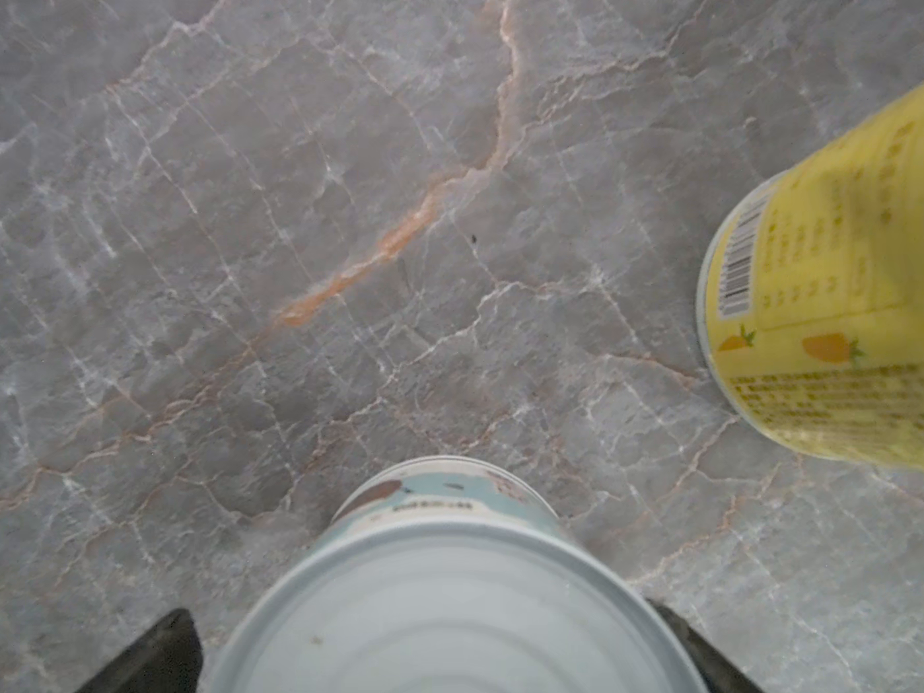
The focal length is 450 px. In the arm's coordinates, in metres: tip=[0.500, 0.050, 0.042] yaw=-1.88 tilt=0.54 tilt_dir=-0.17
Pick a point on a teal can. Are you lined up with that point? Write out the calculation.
Teal can: at (442, 659)
Where the gripper would land: (412, 636)
Offset right in the picture ≈ 0.007 m
Offset up in the picture ≈ 0.012 m, after correcting for the viewing angle (in raw pixels, the point is below the landing spot)
Picture right, in the arm's axes = (cos(yaw), sin(yaw)) = (cos(-1.88), sin(-1.88)) = (-0.304, -0.953)
Picture up, in the arm's axes = (-sin(yaw), cos(yaw)) = (0.953, -0.304)
Move = offset right * picture right + offset up * picture up = 0.007 * (-0.304, -0.953) + 0.012 * (0.953, -0.304) = (0.009, -0.010) m
Goal = tip + move = (0.500, 0.050) + (0.009, -0.010) = (0.509, 0.040) m
Distance to move = sqrt(0.009^2 + (-0.010)^2) = 0.013 m
Lined up (within 0.02 m)? 0.013 < 0.02, so yes
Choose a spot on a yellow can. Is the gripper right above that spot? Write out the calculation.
Yellow can: at (864, 275)
Where the gripper would land: (412, 636)
Offset right in the picture ≈ 0.081 m
Offset up in the picture ≈ 0.066 m
Picture right, in the arm's axes = (cos(yaw), sin(yaw)) = (cos(-1.88), sin(-1.88)) = (-0.304, -0.953)
Picture up, in the arm's axes = (-sin(yaw), cos(yaw)) = (0.953, -0.304)
Move = offset right * picture right + offset up * picture up = 0.081 * (-0.304, -0.953) + 0.066 * (0.953, -0.304) = (0.038, -0.097) m
Goal = tip + move = (0.500, 0.050) + (0.038, -0.097) = (0.538, -0.047) m
Distance to move = sqrt(0.038^2 + (-0.097)^2) = 0.104 m
Lined up (within 0.02 m)? 0.104 >= 0.02, so no
